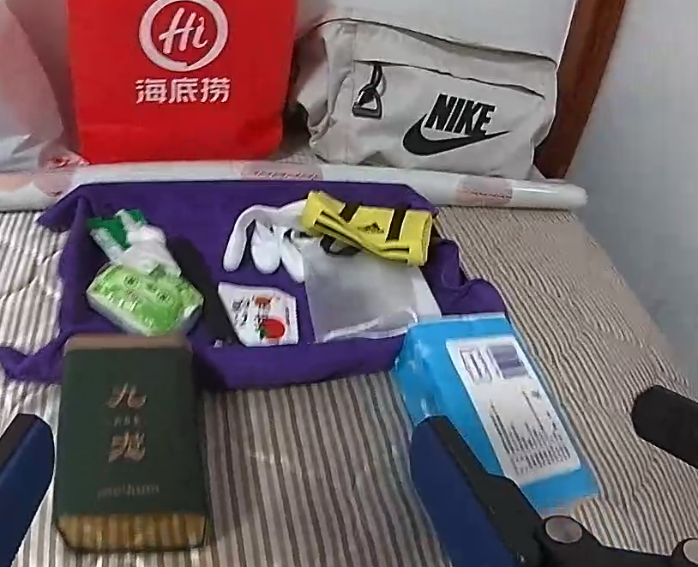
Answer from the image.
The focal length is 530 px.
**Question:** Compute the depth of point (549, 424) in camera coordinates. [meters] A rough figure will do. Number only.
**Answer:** 0.33

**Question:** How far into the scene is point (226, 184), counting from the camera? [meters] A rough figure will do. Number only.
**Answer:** 0.48

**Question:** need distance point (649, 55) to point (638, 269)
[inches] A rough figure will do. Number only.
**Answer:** 12

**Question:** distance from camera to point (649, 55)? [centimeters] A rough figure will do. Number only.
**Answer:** 64

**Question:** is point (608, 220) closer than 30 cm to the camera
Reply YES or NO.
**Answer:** NO.

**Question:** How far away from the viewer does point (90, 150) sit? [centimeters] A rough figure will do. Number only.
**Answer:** 51

